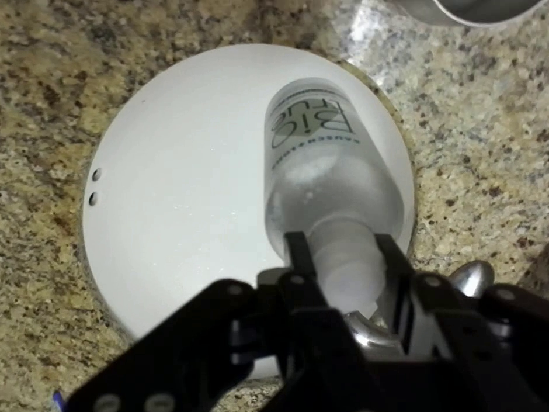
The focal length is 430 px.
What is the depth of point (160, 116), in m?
0.385
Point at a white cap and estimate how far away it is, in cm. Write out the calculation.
Pixel: (348, 258)
Edges: (338, 219), (360, 310)
Size in the image = sqrt((360 - 338)**2 + (310 - 219)**2) = 94 px
Real size ~ 3.2 cm
Distance = focal length * real size / size in the image = 430 * 3.2 / 94 = 14.6 cm
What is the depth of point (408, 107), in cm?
36.5
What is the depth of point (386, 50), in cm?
34.5
